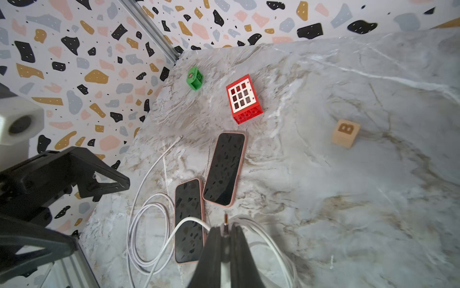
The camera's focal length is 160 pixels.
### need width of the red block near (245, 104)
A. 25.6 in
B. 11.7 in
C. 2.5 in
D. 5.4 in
C

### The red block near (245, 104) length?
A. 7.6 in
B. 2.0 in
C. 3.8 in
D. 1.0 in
C

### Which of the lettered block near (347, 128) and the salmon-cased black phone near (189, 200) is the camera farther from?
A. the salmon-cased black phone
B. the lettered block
A

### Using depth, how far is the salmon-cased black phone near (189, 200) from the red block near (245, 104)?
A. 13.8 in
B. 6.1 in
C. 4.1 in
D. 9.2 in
D

